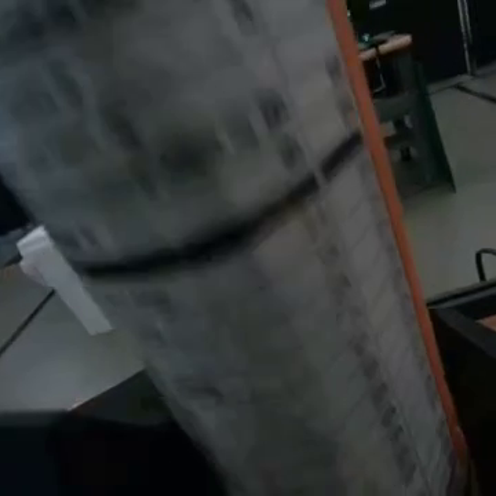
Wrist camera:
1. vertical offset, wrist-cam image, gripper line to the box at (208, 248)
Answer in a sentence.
I'd say 4.0 cm up.
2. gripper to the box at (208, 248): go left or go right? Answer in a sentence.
I'm going with left.
